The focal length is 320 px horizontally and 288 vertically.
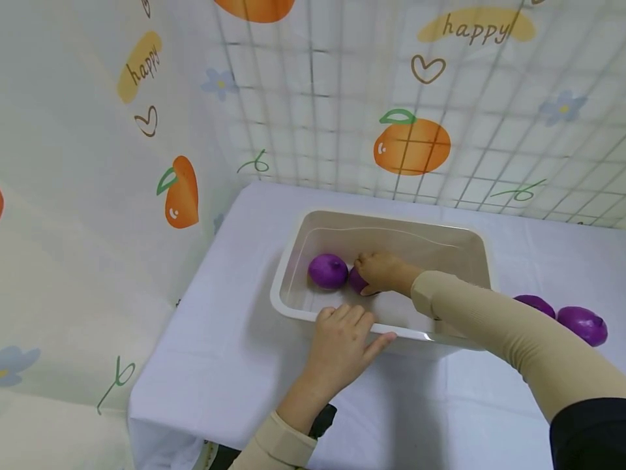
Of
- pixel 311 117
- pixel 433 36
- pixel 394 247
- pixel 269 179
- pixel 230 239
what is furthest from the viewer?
pixel 269 179

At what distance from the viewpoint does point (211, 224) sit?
89.5 centimetres

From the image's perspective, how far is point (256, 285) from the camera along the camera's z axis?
0.669 metres

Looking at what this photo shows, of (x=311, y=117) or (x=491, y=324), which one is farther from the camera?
(x=311, y=117)

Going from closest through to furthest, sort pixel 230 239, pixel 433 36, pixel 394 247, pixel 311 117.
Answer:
pixel 433 36 → pixel 394 247 → pixel 311 117 → pixel 230 239

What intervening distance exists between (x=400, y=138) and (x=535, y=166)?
0.916ft

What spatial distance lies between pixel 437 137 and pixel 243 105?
406mm

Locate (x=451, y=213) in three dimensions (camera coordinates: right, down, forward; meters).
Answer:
(0.344, -0.060, 0.785)

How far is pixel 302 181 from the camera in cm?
85.5

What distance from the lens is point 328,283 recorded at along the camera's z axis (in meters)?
0.613

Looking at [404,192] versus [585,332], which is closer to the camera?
[585,332]

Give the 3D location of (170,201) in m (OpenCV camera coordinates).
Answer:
(-0.255, -0.066, 0.596)

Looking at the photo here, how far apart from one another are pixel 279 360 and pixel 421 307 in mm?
279

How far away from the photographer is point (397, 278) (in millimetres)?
456

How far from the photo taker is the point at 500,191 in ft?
2.317

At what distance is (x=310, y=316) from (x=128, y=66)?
44.0 centimetres

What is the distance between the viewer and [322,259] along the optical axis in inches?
24.62

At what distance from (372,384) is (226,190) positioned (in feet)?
2.069

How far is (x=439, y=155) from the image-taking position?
2.195 feet

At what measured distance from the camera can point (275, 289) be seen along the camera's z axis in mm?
474

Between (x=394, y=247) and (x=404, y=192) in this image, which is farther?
(x=404, y=192)

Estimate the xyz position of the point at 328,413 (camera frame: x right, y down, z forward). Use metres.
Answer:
(0.021, 0.264, 0.430)

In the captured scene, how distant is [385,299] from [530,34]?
0.515 meters
